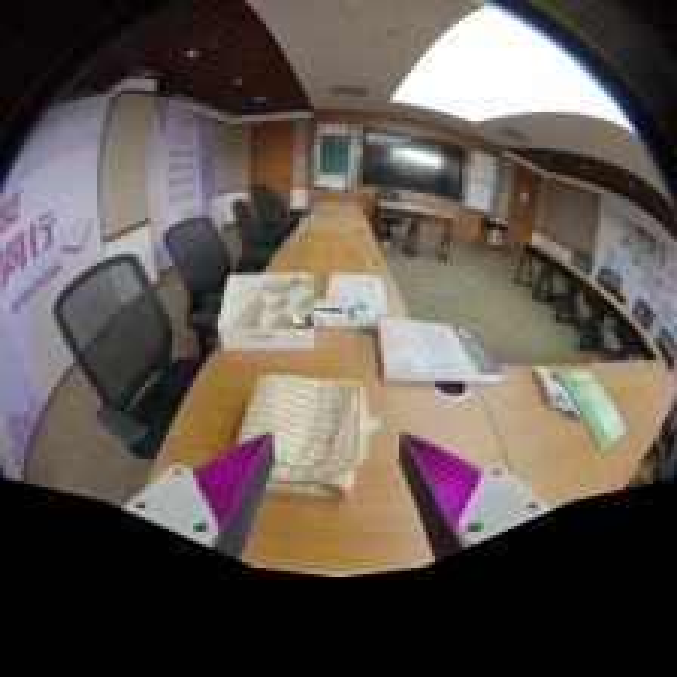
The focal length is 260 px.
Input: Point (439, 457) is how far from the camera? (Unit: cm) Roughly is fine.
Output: 11 centimeters
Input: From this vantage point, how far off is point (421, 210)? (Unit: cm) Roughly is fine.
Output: 369 centimeters
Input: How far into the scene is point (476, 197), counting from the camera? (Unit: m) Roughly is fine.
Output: 4.78 meters
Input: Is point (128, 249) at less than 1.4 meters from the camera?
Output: no
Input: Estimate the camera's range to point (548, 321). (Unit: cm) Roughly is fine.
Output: 254 centimeters
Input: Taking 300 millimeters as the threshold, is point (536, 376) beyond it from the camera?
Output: yes
